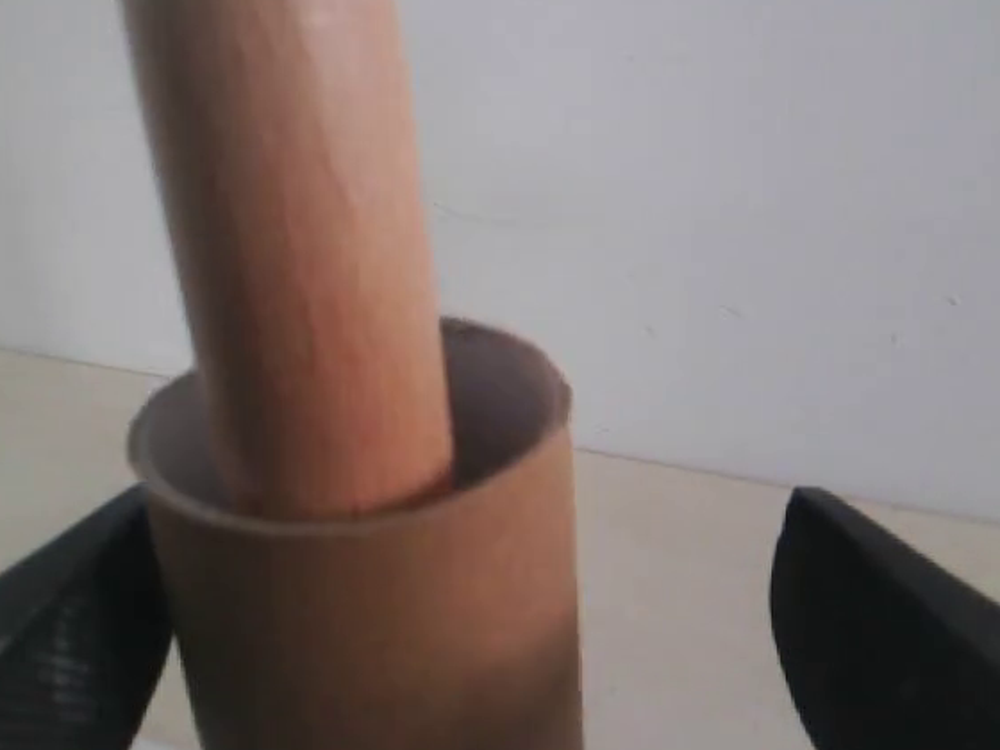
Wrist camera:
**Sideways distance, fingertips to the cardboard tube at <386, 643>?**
Around 1.0 cm left.

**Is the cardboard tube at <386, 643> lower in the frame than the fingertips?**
Yes.

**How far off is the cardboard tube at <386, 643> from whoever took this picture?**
Close to 8.5 cm.

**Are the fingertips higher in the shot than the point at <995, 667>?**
Yes.

